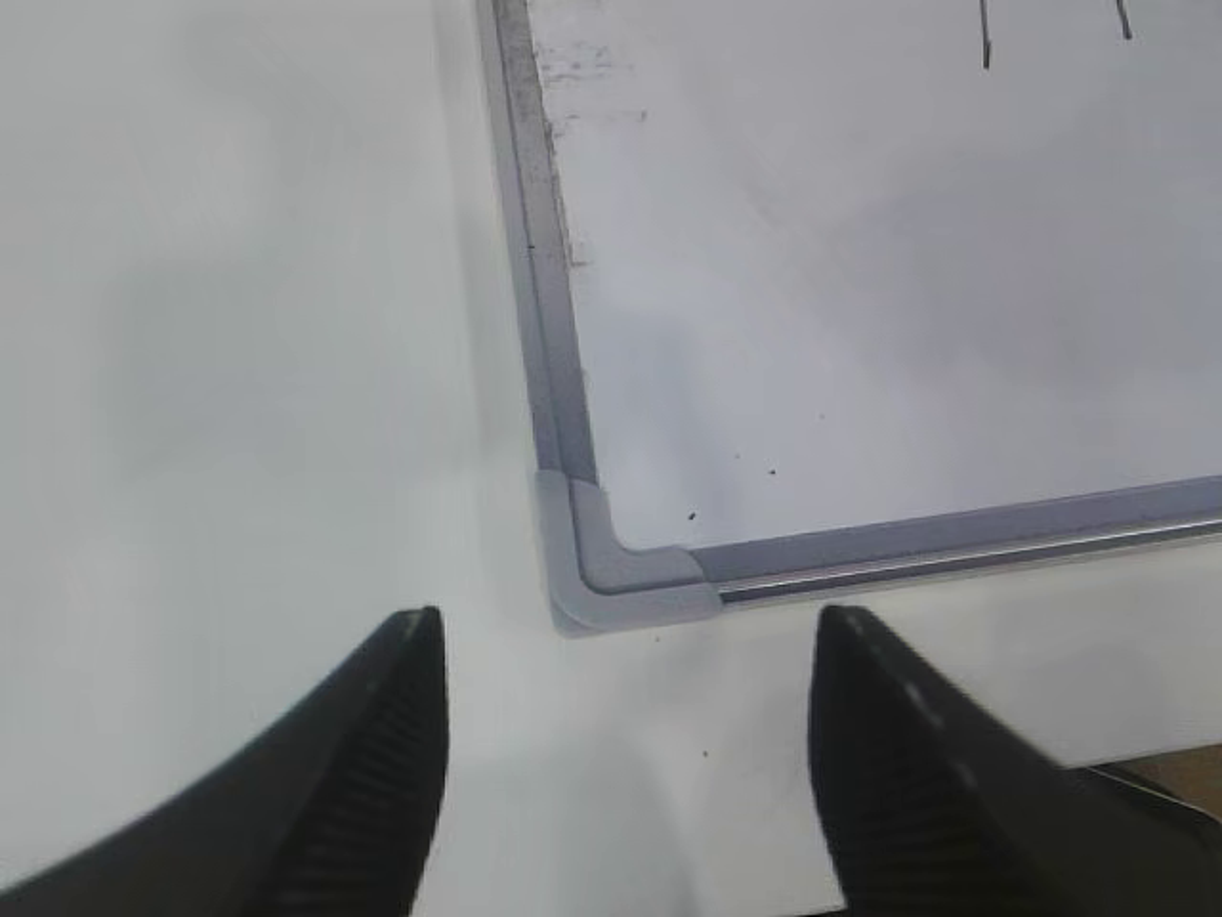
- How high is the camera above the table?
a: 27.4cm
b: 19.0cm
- a
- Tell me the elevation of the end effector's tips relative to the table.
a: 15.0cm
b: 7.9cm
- a
